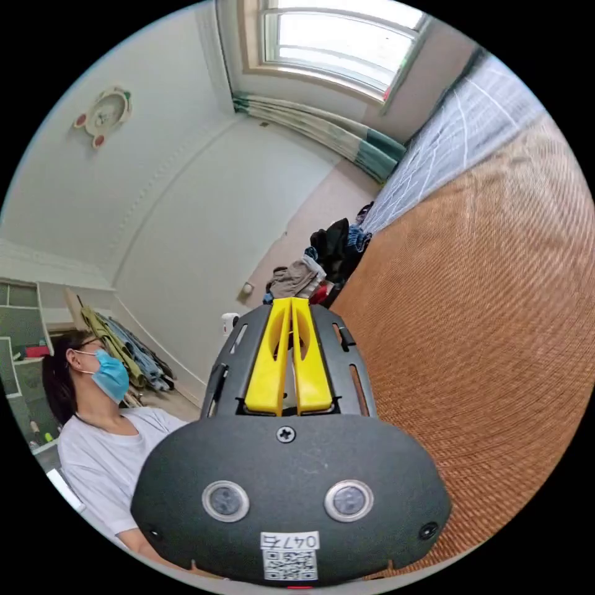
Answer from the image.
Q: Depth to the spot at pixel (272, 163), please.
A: 1.89 m
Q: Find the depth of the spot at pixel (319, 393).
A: 0.07 m
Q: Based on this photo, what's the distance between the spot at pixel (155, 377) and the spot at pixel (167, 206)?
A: 2.25 m
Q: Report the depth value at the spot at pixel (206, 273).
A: 1.90 m
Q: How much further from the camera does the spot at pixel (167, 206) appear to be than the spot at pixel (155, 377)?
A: 0.52 m
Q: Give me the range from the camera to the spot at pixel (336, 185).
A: 1.90 m
